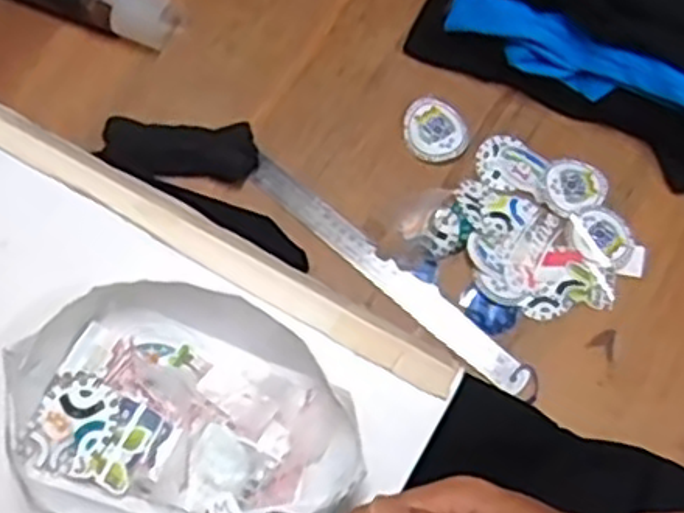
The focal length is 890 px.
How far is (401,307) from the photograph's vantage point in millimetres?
768

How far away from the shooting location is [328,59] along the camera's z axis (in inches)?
33.15

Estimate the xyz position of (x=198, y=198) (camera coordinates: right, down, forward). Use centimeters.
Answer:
(-12.4, -5.0, 79.4)

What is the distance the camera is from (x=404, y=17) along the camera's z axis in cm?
87.2

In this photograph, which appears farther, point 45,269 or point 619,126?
point 619,126

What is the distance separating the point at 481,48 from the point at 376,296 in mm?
257

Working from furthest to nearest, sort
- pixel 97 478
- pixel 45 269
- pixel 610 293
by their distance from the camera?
1. pixel 610 293
2. pixel 45 269
3. pixel 97 478

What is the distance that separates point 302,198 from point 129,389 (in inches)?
11.75

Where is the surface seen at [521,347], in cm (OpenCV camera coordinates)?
(15.5, 7.8, 75.1)

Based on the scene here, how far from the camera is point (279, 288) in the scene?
59.8 cm

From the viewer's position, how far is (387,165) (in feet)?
2.65

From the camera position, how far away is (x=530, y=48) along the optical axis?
31.51 inches

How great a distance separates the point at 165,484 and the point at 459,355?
0.30 meters

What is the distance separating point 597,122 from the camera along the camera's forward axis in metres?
0.83

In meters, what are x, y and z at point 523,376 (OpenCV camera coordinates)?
(0.155, 0.103, 0.744)

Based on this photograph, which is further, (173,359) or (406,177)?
(406,177)

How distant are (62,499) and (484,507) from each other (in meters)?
0.27

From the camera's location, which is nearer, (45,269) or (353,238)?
(45,269)

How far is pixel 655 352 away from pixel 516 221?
168 mm

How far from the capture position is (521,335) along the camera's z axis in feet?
2.48

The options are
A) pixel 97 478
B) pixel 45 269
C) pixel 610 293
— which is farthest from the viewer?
pixel 610 293

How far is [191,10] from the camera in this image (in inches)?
34.25

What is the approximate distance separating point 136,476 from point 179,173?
332 mm
